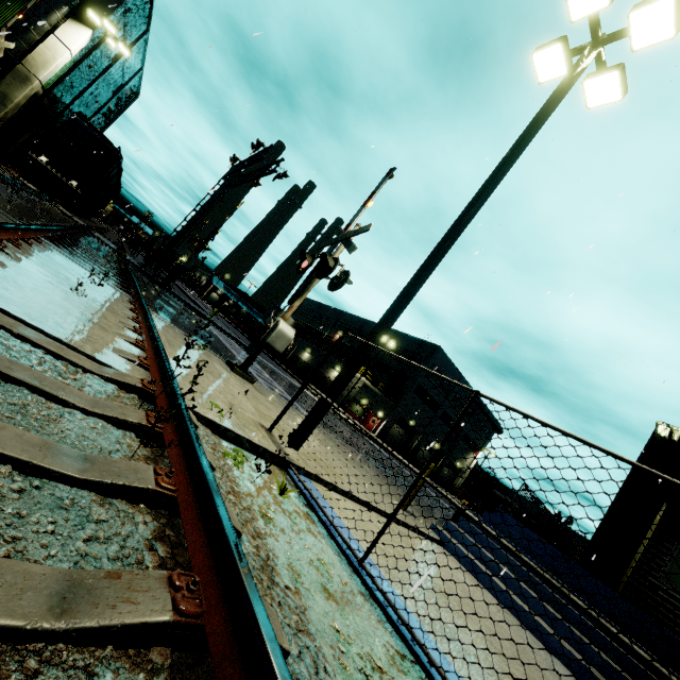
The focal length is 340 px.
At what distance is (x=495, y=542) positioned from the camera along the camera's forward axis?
323 inches

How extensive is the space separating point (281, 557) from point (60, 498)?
1.61 meters

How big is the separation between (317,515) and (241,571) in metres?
2.64

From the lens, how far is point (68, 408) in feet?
7.20

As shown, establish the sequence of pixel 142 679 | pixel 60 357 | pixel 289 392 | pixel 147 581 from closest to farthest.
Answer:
1. pixel 142 679
2. pixel 147 581
3. pixel 60 357
4. pixel 289 392

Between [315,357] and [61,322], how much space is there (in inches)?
1759

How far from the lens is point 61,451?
171 centimetres

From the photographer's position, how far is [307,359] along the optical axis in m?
48.7

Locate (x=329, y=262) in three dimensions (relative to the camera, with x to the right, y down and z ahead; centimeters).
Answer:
(-25, -190, 839)

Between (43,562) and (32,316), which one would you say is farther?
(32,316)

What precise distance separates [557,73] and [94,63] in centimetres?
3103

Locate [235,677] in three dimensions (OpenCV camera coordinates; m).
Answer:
(-0.35, 1.13, 1.14)

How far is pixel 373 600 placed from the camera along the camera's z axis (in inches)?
117

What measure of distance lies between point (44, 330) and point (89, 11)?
1077 inches

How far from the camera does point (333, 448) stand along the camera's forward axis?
8.48 metres

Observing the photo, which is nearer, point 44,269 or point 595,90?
point 44,269

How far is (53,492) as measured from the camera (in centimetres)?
153

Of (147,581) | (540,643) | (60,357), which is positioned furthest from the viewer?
(540,643)

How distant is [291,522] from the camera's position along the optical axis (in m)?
3.25

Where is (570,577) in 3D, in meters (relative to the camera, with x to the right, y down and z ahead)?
(5.03, 5.19, 7.43)

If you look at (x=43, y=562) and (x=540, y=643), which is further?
(x=540, y=643)

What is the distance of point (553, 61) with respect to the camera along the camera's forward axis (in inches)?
293

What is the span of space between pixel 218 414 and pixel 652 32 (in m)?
9.85
